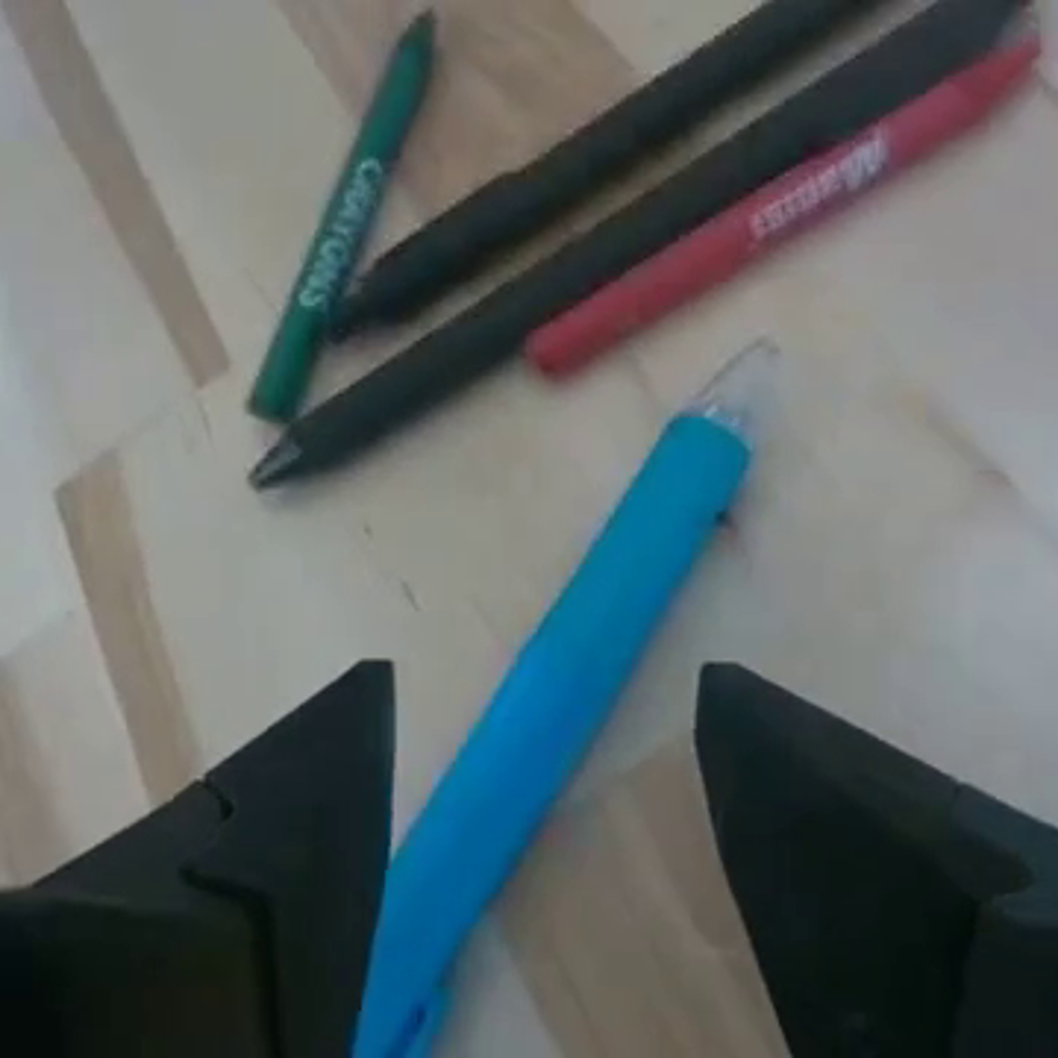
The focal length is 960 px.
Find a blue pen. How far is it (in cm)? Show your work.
Position in the image: (530, 739)
Endpoints: (510, 671), (603, 722)
Size in pixels = √((603 - 510)² + (722 - 671)²) = 106 px
True size ≈ 1.4 cm
Distance = focal length × true size / size in pixels = 960 × 1.4 / 106 = 12.7 cm
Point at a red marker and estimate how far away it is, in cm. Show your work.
Position in the image: (812, 192)
Endpoints: (535, 363), (1040, 50)
Size in pixels = √((1040 - 535)² + (363 - 50)²) = 594 px
True size ≈ 8.9 cm
Distance = focal length × true size / size in pixels = 960 × 8.9 / 594 = 14.4 cm
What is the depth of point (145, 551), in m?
0.173
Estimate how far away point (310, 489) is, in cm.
16.5
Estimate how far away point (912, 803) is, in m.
0.071
